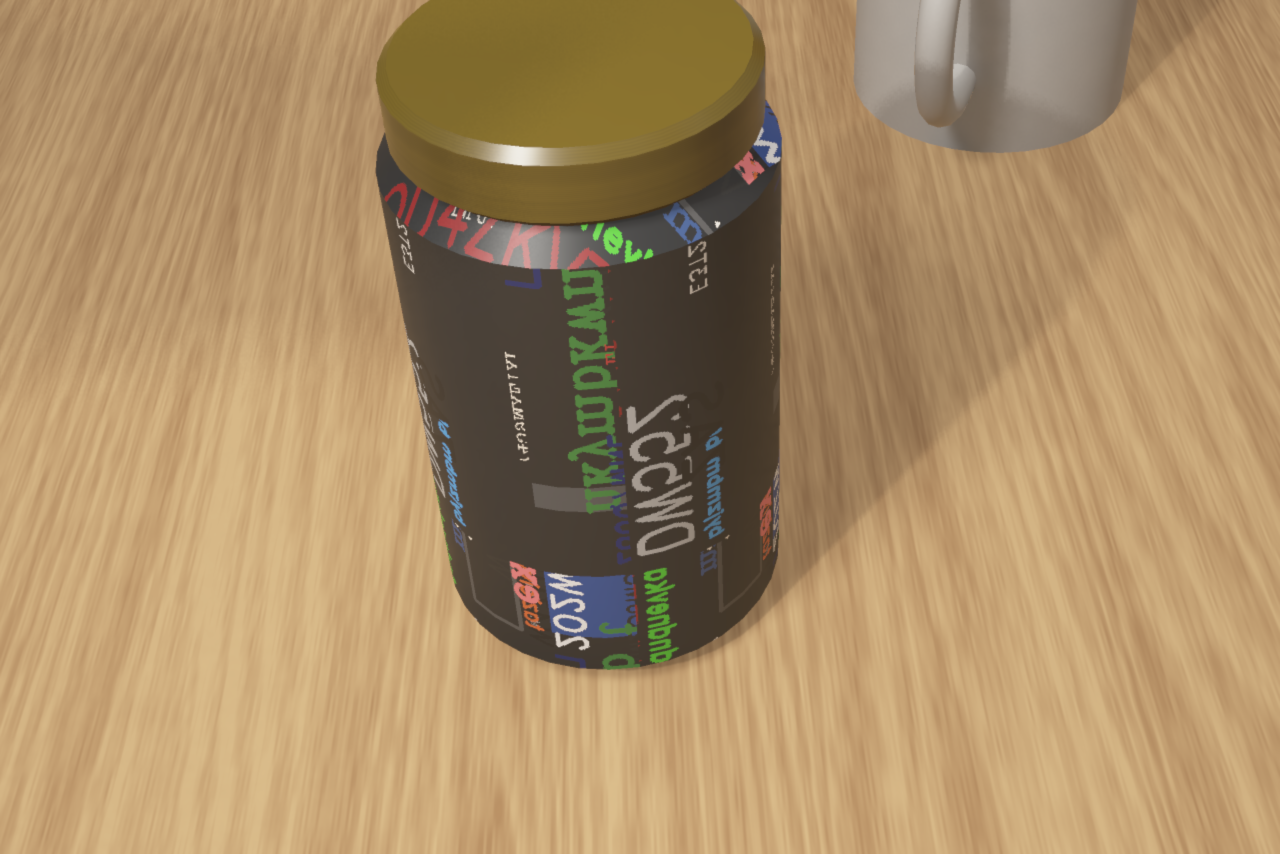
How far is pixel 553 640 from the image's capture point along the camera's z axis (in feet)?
1.107

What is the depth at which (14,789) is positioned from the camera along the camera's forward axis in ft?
1.096

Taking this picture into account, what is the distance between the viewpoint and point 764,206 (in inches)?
11.31

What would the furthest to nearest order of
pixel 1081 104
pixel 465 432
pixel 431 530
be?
pixel 1081 104 → pixel 431 530 → pixel 465 432

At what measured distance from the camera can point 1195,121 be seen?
485 millimetres

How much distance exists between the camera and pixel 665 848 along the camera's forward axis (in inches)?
12.46

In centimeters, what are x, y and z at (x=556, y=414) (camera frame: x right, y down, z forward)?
(-1.5, -0.2, 29.4)

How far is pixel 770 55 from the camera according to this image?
0.524 metres

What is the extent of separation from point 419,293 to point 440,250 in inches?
0.62

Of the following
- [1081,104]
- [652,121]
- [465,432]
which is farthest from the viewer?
[1081,104]

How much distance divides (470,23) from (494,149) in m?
0.039

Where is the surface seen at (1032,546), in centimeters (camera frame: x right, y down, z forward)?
(8.6, 2.6, 36.8)

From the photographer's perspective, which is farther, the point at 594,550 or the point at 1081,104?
the point at 1081,104

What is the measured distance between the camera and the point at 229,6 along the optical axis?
565mm

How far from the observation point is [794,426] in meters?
0.400

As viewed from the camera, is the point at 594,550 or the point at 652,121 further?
the point at 594,550

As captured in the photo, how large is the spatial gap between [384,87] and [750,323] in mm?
76

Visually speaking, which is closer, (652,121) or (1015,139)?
(652,121)

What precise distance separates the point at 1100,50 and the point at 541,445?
0.245 meters

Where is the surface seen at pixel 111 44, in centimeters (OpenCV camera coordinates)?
(-17.4, -12.6, 55.1)

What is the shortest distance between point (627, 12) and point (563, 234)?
4.6 centimetres

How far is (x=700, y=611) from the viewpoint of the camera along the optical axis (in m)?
0.336

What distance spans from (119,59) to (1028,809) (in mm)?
382
